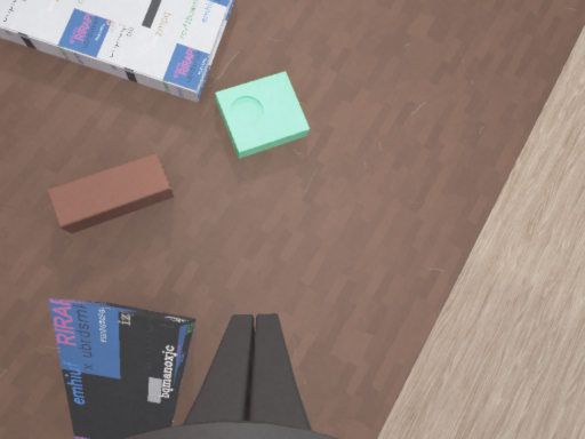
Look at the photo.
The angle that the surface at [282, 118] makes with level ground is 0 deg.
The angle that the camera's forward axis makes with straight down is 14 deg.
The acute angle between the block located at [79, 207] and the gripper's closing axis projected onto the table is 21 deg.
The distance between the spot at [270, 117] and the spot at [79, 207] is 6.5 inches.
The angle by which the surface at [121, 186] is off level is 0 deg.
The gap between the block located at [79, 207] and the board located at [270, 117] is 2.4 inches.
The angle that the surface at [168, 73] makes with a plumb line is 89 deg.
